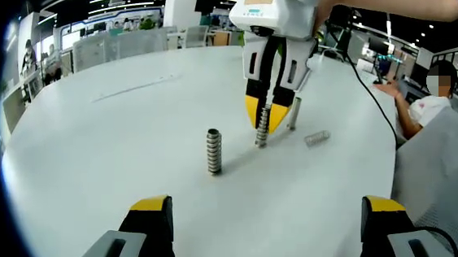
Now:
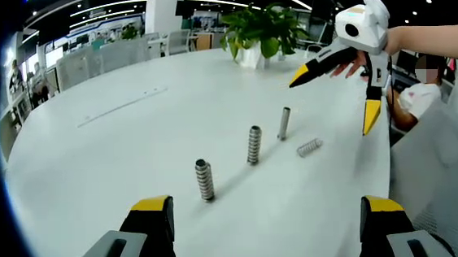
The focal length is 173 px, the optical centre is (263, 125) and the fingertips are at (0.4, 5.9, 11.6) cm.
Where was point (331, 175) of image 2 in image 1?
[336, 165]
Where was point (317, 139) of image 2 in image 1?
[325, 131]
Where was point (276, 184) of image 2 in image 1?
[282, 167]
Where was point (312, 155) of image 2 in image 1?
[319, 146]
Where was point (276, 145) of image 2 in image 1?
[285, 133]
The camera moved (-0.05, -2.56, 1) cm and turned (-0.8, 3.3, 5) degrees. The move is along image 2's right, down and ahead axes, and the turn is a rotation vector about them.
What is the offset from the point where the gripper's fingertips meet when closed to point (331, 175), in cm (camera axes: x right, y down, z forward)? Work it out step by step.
Same point in image 1: (336, 165)
Lens distortion: too large to triangulate
Estimated depth ≈ 22.8 cm
Right of the camera ≈ 9.7 cm
Down from the camera ≈ 7.2 cm
From the fingertips = (right, down, depth) - fingertips = (9.7, 7.2, 22.8) - (0.4, 5.9, 11.6) = (9.3, 1.3, 11.2) cm
Between the fingers? no
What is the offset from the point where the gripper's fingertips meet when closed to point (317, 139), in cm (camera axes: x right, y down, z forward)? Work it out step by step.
Same point in image 1: (325, 131)
Lens distortion: too large to triangulate
Estimated depth ≈ 28.6 cm
Right of the camera ≈ 9.2 cm
Down from the camera ≈ 2.5 cm
From the fingertips = (right, down, depth) - fingertips = (9.2, 2.5, 28.6) - (0.4, 5.9, 11.6) = (8.8, -3.4, 17.0) cm
Between the fingers? no
